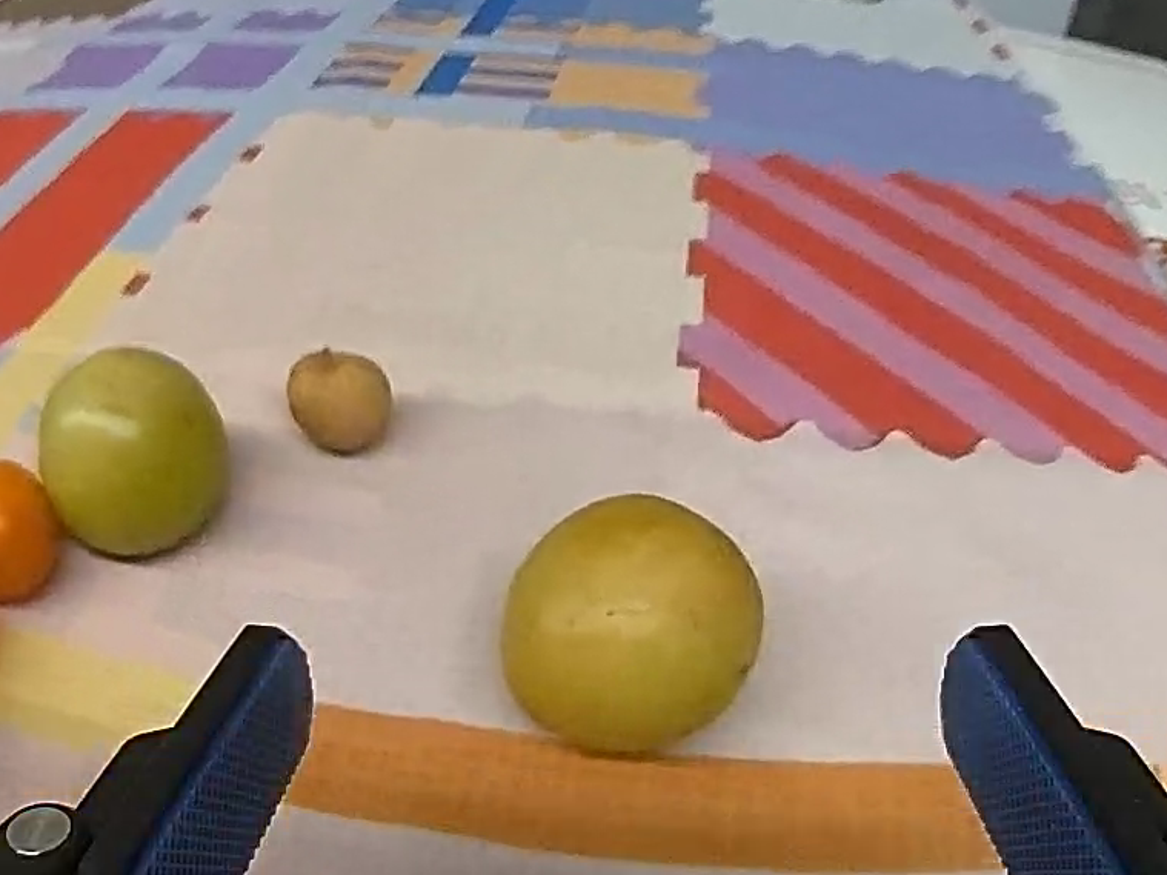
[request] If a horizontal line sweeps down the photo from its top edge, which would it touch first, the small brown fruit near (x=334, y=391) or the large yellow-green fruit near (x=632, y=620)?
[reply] the small brown fruit
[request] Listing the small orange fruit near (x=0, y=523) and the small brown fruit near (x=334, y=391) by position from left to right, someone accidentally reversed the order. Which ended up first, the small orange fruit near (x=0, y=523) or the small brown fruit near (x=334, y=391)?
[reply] the small brown fruit
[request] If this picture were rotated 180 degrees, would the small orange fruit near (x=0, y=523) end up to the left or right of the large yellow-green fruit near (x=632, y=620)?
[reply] right
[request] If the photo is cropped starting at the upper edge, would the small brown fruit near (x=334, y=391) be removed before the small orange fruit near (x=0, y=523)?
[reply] yes
